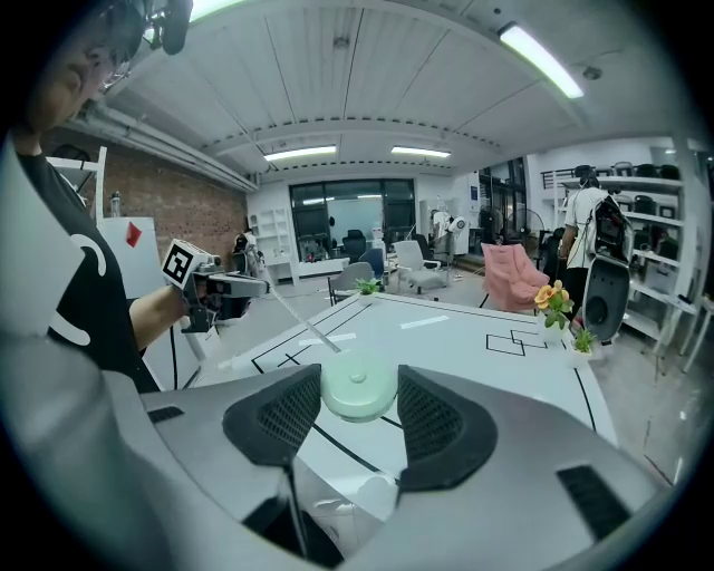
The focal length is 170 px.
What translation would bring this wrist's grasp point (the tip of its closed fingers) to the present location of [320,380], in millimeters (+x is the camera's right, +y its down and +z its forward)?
(-17, 7, -11)

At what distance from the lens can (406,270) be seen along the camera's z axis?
2.130 meters

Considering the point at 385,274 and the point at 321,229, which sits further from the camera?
the point at 321,229

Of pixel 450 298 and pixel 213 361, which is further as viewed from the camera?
pixel 450 298

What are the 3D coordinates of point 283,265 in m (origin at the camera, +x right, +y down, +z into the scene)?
(-1.996, -0.496, 4.244)

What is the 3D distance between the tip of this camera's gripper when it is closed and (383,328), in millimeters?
402

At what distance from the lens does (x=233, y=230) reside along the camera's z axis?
127.37 inches

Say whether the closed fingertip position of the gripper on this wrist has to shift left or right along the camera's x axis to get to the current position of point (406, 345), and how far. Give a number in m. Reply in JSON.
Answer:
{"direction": "right", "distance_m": 0.128}

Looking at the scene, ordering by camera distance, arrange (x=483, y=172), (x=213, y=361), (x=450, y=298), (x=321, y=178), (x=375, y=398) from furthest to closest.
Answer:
(x=483, y=172)
(x=321, y=178)
(x=450, y=298)
(x=213, y=361)
(x=375, y=398)

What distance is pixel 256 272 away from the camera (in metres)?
3.402

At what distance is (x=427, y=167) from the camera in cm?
423.1

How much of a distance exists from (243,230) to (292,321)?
2.984 m

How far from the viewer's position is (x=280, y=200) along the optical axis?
404.7 cm

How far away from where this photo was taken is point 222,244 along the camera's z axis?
2846 millimetres

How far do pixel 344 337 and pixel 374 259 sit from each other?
2.032m

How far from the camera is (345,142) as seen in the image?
2820mm

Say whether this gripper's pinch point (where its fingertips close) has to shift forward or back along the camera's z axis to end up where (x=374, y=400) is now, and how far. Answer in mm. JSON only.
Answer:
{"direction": "back", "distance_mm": 20}

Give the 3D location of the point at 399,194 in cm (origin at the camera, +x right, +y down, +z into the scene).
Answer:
(123.6, -271.9, 464.9)

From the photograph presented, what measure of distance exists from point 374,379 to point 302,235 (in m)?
4.942

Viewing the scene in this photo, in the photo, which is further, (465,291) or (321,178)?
(321,178)

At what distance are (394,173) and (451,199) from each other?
187.0cm

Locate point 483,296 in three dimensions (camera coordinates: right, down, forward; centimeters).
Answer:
(206.9, 19.1, 241.9)

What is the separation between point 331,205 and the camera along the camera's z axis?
4.496 m

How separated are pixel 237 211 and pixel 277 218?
1.012 metres

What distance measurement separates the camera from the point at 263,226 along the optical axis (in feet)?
12.583

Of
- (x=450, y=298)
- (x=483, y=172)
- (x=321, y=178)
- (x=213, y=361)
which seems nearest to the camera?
(x=213, y=361)

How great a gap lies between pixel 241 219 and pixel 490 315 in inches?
192.47
